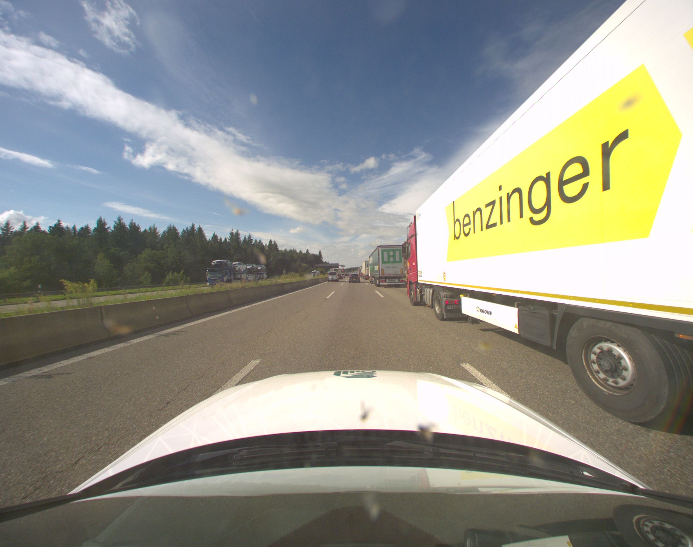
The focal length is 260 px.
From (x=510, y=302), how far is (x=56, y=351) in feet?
33.6

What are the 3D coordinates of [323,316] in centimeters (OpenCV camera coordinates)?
(-99, 159, 933)

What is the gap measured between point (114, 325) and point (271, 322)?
4.15 m

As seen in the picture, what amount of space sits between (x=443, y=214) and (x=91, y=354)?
8.74 meters

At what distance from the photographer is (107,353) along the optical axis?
17.4 feet

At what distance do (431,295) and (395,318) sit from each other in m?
1.56

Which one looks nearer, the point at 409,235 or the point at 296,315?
the point at 296,315

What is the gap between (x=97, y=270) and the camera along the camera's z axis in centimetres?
7311

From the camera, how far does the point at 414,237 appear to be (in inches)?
432

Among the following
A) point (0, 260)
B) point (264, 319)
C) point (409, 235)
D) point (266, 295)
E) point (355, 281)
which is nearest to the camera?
point (264, 319)

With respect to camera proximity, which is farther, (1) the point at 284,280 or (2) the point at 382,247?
(1) the point at 284,280

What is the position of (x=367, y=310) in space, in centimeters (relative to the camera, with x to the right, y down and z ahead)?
(65, 153, 1043)

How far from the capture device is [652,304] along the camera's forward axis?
224 cm

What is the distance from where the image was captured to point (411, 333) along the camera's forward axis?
649 centimetres

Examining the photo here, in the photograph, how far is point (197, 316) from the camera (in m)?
10.2

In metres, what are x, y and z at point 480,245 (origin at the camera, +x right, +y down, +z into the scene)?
(2.61, -0.52, 5.25)

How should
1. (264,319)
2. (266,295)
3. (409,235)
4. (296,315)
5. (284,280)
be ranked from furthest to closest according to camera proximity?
(284,280) → (266,295) → (409,235) → (296,315) → (264,319)

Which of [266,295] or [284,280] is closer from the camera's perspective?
[266,295]

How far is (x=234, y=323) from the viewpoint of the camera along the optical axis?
8.44 meters

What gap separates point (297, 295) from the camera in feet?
63.4

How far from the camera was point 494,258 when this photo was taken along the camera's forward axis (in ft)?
15.4

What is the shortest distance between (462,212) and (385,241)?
1828 centimetres

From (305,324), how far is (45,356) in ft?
18.2
